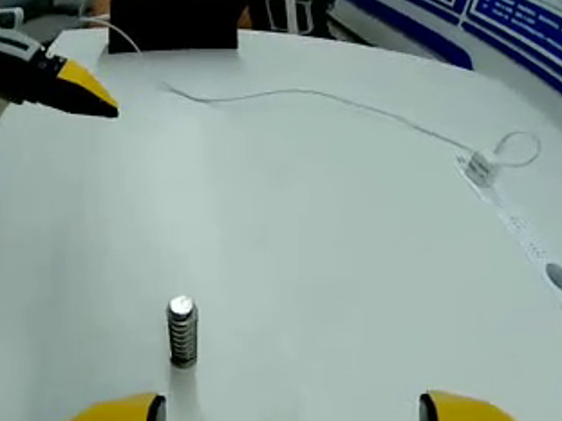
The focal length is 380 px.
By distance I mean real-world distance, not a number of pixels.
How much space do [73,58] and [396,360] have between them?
0.612 meters

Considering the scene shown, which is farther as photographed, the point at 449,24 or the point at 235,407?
the point at 449,24

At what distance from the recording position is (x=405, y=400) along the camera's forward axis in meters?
0.215

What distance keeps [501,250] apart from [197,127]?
1.172 feet

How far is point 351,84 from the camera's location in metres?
0.611

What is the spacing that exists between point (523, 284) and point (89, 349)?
380 mm

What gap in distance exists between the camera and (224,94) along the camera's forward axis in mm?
484

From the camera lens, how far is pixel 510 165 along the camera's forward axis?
1.569 feet

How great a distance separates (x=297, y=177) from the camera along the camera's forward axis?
1.222ft

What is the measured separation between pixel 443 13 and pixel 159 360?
3.265 metres

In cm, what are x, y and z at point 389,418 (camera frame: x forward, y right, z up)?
(20.4, 6.7, -12.9)

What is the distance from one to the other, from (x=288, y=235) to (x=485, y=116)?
1.897ft

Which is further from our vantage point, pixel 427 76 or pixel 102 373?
pixel 427 76

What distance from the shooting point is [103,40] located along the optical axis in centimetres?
59.4

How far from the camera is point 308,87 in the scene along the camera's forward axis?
55.8 centimetres

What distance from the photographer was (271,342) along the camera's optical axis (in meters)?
0.234

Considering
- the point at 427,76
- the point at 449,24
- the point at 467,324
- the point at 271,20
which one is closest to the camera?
the point at 467,324

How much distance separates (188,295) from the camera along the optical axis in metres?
0.249

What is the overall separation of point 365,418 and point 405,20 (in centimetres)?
364.3

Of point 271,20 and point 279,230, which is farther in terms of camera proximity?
point 271,20

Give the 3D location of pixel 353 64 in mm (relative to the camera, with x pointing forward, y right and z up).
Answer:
(698, 140, 288)

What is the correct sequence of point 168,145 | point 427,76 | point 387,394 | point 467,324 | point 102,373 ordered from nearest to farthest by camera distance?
point 102,373 → point 387,394 → point 467,324 → point 168,145 → point 427,76

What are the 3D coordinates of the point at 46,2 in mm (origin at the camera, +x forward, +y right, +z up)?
(1765, -1464, 1291)
